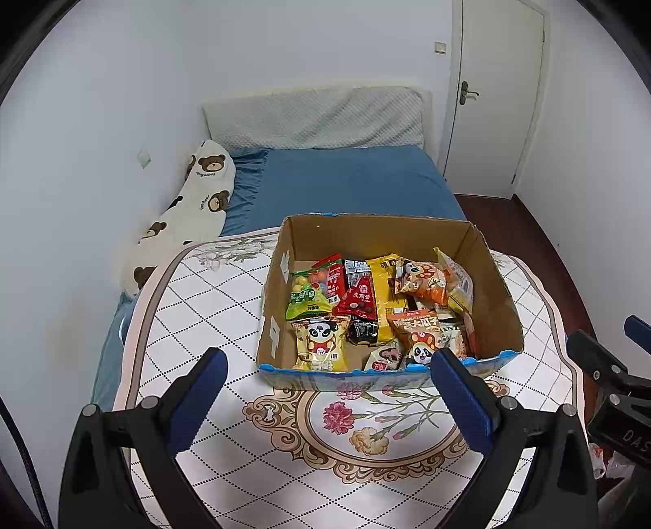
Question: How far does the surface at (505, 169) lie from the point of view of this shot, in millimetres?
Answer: 1601 millimetres or so.

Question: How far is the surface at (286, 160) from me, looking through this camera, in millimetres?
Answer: I'd estimate 1393 millimetres.

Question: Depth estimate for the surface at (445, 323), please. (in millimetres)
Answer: Somewhere near 351 millimetres.

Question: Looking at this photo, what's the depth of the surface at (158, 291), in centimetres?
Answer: The camera is 37.5 centimetres from the surface at (158, 291).

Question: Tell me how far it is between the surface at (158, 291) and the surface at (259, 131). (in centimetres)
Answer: The distance is about 142.1 centimetres.

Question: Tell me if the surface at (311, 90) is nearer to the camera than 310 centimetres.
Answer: yes

